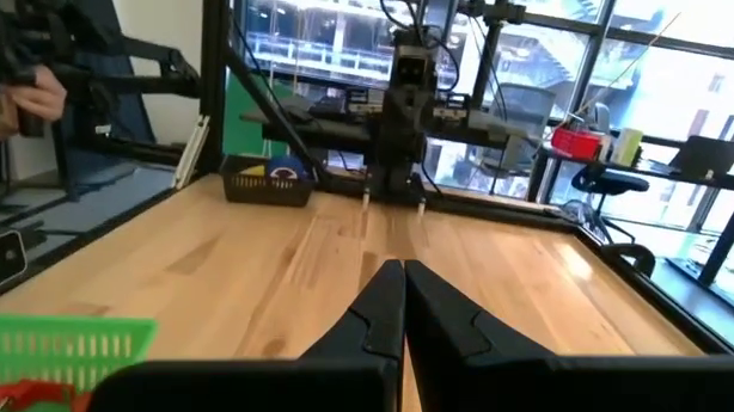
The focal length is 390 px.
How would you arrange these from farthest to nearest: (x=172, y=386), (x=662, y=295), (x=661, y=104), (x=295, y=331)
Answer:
1. (x=661, y=104)
2. (x=662, y=295)
3. (x=295, y=331)
4. (x=172, y=386)

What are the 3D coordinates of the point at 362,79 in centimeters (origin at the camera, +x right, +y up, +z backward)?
(-3.6, 111.2, -340.0)

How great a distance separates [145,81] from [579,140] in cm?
216.3

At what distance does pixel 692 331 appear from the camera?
46.2cm

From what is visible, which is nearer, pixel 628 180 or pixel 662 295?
pixel 662 295

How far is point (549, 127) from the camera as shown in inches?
127.25

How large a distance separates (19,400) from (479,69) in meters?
1.497

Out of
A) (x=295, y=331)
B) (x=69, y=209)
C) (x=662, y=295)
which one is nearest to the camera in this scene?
(x=295, y=331)

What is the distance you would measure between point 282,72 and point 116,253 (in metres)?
3.289

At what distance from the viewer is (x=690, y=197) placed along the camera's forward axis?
132.94 inches

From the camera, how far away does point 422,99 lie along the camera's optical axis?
549 millimetres

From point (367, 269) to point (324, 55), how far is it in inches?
126.02

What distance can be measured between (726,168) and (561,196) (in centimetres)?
100.7

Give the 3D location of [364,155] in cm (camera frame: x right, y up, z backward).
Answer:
(-0.8, 13.8, -107.2)

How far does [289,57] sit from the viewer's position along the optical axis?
340.4 cm

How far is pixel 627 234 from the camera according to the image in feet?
9.769

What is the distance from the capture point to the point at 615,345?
0.427m

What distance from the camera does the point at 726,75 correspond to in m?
3.163

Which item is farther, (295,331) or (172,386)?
(295,331)

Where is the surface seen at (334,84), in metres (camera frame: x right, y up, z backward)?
(-0.290, 1.079, -3.433)

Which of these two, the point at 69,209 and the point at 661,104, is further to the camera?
the point at 661,104

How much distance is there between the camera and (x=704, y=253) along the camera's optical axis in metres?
3.050

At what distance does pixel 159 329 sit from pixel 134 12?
10.214 ft
